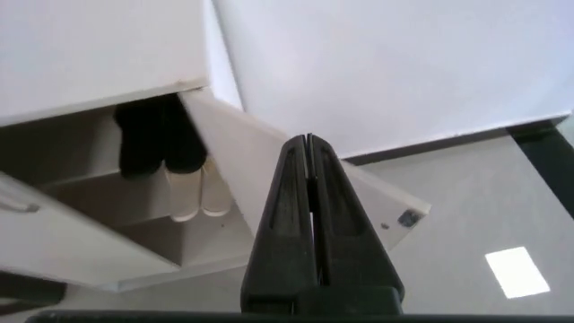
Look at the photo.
Give the depth of the spot at <251, 37> relative to the camera.
A: 70.4 centimeters
B: 149.9 centimeters
A
distance camera the spot at <545, 252>
A: 93.5 centimeters
B: 47.4 centimeters
A
Distance of the spot at <178, 44> from the lens?
A: 108.3 centimeters
B: 63.0 centimeters
C: 36.7 centimeters
C
What's the z-distance of the spot at <398, 153> from the camera?
A: 114.7 centimeters
B: 71.9 centimeters
C: 183.0 centimeters
D: 292.0 centimeters
A
